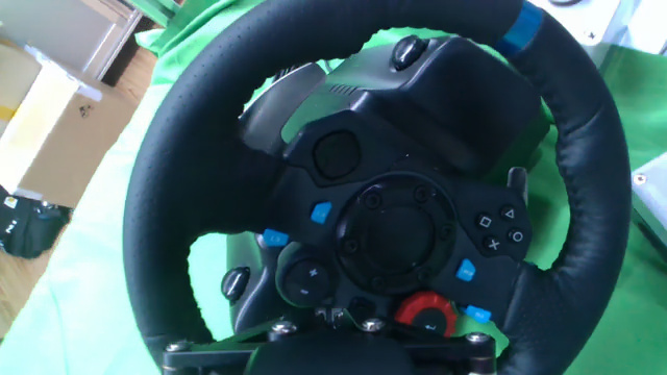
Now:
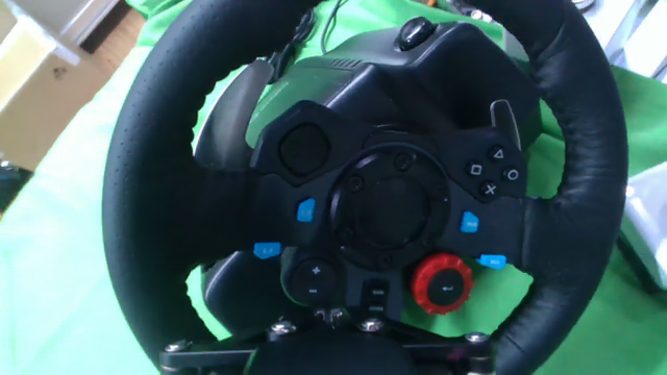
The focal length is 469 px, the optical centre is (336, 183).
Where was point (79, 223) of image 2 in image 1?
[113, 268]
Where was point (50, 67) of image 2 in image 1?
[76, 106]
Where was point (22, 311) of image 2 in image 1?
[68, 360]
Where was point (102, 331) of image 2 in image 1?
[145, 374]
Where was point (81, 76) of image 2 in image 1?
[106, 111]
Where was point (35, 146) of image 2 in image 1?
[72, 184]
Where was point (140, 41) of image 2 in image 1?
[154, 77]
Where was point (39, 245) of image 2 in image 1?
[77, 293]
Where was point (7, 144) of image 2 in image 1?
[46, 185]
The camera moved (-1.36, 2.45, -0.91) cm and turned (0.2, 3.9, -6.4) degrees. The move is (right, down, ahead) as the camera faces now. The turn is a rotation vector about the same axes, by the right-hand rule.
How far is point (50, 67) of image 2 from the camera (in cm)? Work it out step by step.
Match in image 1: (76, 106)
Lens distortion: small
With the camera's turn undone = (76, 106) rotated by (-0.2, -3.9, 6.4) degrees = (44, 73)
Disparity in x = 44 - 50 = -6 px, too small to triangulate
Estimated depth: about 151.4 cm
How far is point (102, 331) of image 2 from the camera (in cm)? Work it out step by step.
Match in image 1: (145, 374)
Lens distortion: small
With the camera's turn undone = (145, 374) rotated by (-0.2, -3.9, 6.4) degrees = (85, 357)
Disparity in y = 357 - 331 = 26 px
Pixels from centre = 357 - 183 = 174 px
Depth = (focal length * move down - pixels from centre * move ahead) / disparity = (469 * 2.45 - 174 * (-0.91)) / 26 = (1149.05 - (-158.34)) / 26 = 1307.39 / 26 = 50.3 cm
